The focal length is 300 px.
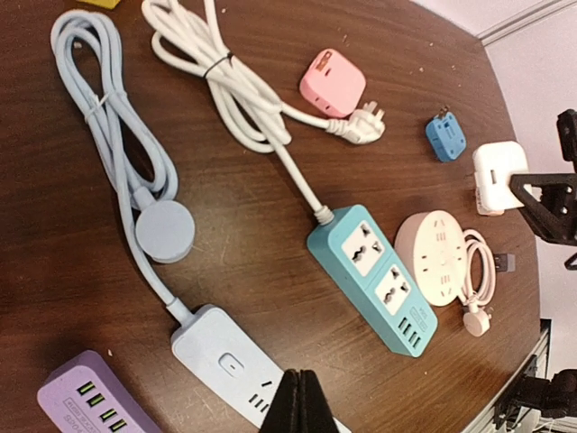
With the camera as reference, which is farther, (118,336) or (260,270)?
(260,270)

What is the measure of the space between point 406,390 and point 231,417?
0.645 ft

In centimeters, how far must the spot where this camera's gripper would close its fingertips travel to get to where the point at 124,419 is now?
13.6

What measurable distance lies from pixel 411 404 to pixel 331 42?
419mm

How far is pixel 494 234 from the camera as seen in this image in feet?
1.346

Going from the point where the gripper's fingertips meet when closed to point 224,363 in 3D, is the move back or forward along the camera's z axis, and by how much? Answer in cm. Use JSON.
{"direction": "forward", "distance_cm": 8.6}

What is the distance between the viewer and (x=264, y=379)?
0.191 meters

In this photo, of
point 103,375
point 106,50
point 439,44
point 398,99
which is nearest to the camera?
point 103,375

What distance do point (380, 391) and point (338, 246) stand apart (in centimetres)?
16.9

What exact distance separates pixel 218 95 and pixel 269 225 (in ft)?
0.361

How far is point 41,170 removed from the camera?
0.517 feet

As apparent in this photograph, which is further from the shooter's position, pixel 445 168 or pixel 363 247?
pixel 445 168

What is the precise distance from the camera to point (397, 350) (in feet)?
0.883

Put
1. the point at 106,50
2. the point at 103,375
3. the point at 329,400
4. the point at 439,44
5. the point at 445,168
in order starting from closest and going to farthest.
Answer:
1. the point at 103,375
2. the point at 106,50
3. the point at 329,400
4. the point at 445,168
5. the point at 439,44

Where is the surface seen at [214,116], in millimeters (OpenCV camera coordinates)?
(-65, -86, 223)

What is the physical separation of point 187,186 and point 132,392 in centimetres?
15.6

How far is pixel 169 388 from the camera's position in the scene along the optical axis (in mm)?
184

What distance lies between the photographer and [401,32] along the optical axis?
362mm

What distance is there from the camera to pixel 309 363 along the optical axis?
23.8 centimetres

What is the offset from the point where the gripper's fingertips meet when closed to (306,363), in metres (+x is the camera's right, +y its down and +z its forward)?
(0.007, 0.062, 0.143)

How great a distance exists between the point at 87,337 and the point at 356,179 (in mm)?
262

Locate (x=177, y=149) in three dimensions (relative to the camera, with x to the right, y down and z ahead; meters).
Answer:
(-0.088, -0.056, 0.207)

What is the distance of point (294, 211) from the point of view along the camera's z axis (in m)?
0.247

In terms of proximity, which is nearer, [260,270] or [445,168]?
[260,270]

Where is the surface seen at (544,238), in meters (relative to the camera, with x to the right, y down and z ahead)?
(0.268, 0.014, 0.252)

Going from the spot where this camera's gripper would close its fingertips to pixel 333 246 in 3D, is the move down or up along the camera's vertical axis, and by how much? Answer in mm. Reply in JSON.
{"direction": "up", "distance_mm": 37}

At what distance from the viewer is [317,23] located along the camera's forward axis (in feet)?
0.941
